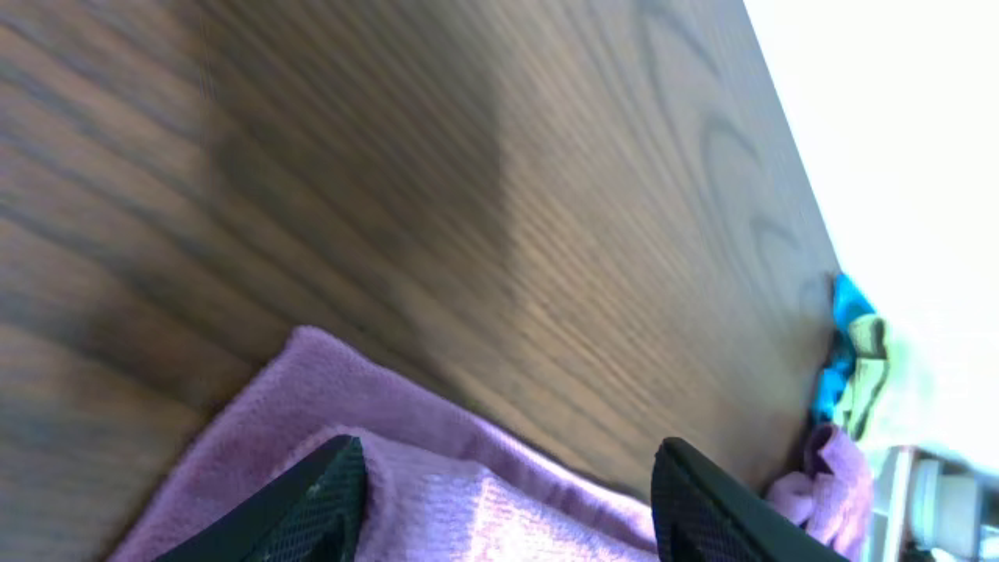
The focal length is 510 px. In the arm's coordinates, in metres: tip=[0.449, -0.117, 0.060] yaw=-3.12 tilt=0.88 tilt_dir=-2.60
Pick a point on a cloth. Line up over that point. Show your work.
Cloth: at (320, 391)
Where the gripper would land: (326, 389)
Error right in the picture ≈ -0.002 m
Error up in the picture ≈ -0.001 m
Picture right, in the arm's axes = (cos(yaw), sin(yaw)) = (cos(-3.12), sin(-3.12)) = (-1.000, -0.022)
Picture up, in the arm's axes = (-sin(yaw), cos(yaw)) = (0.022, -1.000)
Move = error right × picture right + error up × picture up = -0.002 × (-1.000, -0.022) + (-0.001) × (0.022, -1.000) = (0.002, 0.001) m
New position = tip + move = (0.449, -0.117) + (0.002, 0.001) = (0.451, -0.116) m
Length of the move = √(0.002² + 0.001²) = 0.002 m
Lined up before moving (within 0.02 m)? 0.002 < 0.02, so yes
